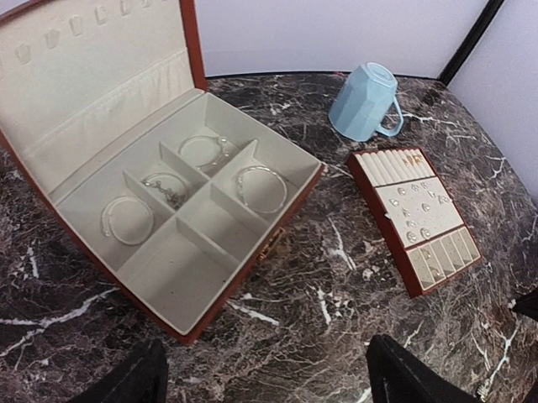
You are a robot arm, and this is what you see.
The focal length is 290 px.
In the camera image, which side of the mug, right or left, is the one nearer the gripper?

left

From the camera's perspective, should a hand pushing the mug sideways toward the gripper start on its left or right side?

right

